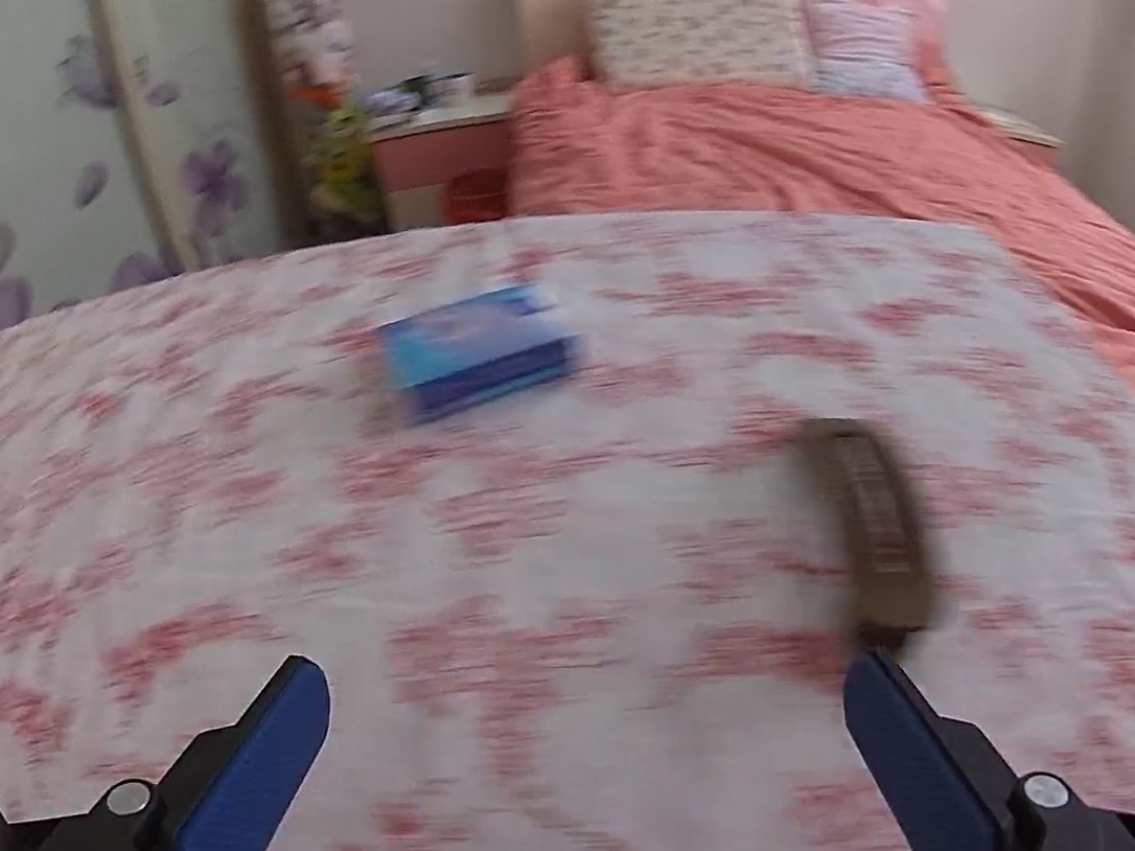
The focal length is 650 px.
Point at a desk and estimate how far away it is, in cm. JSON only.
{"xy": [70, 552], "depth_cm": 21.1}
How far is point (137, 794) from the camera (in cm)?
6.2
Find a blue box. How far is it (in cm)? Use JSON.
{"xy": [480, 353], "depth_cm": 24.9}
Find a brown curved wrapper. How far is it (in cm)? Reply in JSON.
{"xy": [875, 521], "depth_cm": 17.8}
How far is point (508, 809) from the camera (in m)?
0.147
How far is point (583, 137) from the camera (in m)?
1.286
